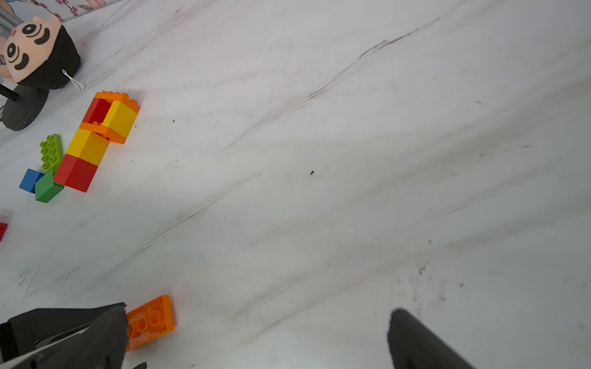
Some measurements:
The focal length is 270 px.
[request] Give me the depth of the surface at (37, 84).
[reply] It's about 40.0 cm away.
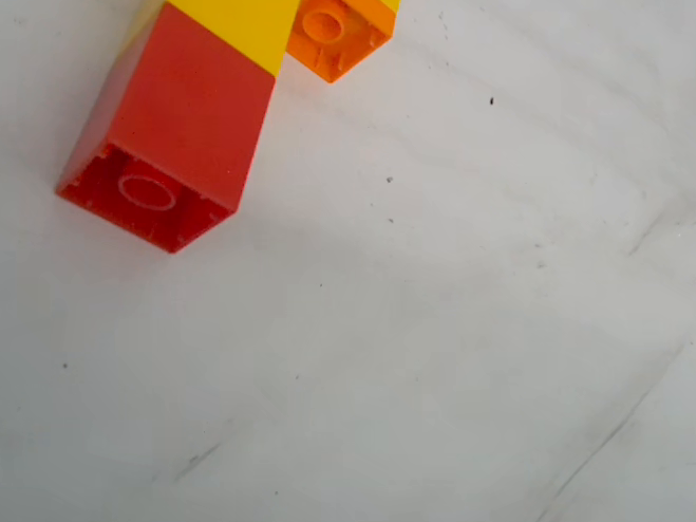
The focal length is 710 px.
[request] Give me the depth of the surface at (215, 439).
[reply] It's about 17.8 cm away.
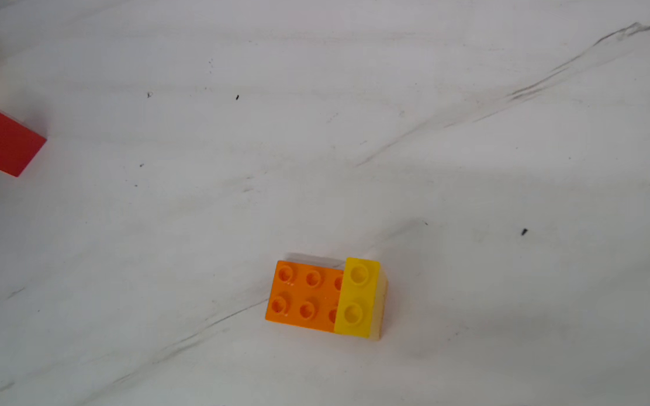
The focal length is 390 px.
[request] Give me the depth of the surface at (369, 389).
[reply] It's about 20.3 cm away.
